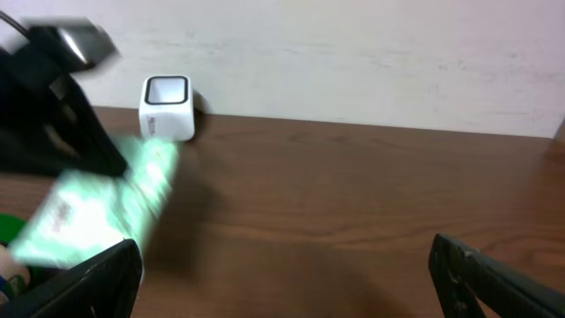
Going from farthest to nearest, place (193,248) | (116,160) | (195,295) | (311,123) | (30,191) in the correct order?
(311,123) > (30,191) > (193,248) > (195,295) > (116,160)

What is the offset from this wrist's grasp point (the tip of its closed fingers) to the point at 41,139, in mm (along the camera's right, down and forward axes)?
(-148, -46, 82)

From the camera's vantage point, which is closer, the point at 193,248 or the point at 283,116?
the point at 193,248

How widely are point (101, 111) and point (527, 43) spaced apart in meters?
0.84

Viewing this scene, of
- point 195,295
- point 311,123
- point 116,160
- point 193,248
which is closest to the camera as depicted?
point 116,160

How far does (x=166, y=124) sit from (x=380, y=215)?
36.4 cm

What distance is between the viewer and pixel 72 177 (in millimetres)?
209

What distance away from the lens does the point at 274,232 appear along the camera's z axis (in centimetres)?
33.1

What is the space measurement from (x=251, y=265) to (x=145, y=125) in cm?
31.5

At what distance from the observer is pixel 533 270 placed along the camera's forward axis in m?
0.30

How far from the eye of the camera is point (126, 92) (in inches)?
24.23

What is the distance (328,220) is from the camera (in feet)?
1.16

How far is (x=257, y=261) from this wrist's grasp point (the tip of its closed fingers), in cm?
21.4

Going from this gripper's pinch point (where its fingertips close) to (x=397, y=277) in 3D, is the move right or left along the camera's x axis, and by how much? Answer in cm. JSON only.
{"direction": "right", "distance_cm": 11.8}

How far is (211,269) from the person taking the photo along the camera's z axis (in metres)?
0.28

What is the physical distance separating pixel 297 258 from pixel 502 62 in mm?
539

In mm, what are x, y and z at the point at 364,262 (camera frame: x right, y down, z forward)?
(89, 110, 300)

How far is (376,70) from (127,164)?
481mm

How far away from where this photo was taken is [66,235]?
0.639 ft

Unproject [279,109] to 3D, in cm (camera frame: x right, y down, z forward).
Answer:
(-0.1, -10.3, 61.0)

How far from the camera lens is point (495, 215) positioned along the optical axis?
0.38 m

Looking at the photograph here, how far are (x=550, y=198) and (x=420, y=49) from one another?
315 millimetres

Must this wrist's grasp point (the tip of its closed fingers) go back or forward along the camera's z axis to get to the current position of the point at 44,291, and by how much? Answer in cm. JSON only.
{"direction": "back", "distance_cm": 3.1}

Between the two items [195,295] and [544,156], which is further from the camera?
[544,156]

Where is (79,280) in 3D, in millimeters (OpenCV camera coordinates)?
(-50, 31, 71)

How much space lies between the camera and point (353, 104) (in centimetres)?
59.4

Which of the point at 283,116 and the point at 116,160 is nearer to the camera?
the point at 116,160
